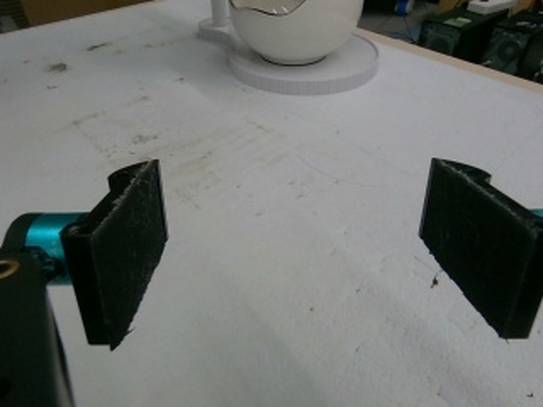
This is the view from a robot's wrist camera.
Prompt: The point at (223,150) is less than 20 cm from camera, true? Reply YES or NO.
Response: NO

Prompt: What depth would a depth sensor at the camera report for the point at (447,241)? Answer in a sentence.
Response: The distance between the lens and the point at (447,241) is 9.9 cm.

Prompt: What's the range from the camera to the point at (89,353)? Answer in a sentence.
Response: Looking through the camera, the point at (89,353) is about 17.1 cm away.

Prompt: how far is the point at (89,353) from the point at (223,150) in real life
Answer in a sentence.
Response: In the real scene, the point at (223,150) and the point at (89,353) are separated by 17.4 cm, point to point.

